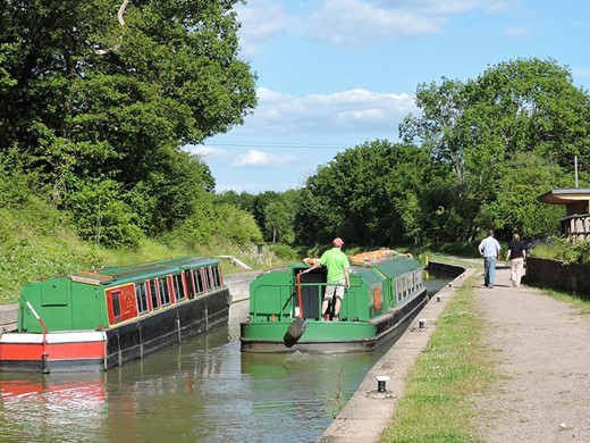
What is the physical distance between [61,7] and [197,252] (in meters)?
16.1

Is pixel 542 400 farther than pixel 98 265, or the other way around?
pixel 98 265

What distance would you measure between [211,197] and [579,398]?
4508 cm

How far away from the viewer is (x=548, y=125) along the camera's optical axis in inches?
2980

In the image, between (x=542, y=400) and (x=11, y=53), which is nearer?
(x=542, y=400)

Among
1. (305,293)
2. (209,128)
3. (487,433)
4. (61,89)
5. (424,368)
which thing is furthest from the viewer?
(209,128)

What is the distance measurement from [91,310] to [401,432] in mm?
10544

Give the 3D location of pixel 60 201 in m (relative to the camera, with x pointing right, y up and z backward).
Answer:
(-8.84, 0.75, -35.17)

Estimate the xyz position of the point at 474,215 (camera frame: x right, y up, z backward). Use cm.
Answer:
(1426, 49, -7374)

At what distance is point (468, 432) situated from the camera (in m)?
8.62

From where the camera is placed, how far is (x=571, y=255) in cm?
2569

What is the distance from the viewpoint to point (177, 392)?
1556 centimetres

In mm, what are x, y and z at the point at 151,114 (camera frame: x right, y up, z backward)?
(-5325, 3978, -34561)

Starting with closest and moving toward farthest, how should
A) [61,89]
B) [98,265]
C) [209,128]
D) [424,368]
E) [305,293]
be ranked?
[424,368], [305,293], [98,265], [61,89], [209,128]

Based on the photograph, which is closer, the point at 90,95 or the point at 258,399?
the point at 258,399

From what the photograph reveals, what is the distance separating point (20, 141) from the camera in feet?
123

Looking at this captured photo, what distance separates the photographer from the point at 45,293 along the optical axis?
1800cm

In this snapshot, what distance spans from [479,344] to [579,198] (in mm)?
20087

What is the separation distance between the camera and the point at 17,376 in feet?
55.4

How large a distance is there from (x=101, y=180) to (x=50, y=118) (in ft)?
10.4

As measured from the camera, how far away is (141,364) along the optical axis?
62.1 feet

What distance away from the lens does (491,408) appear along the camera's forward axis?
9.71 meters

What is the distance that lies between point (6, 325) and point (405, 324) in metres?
10.6
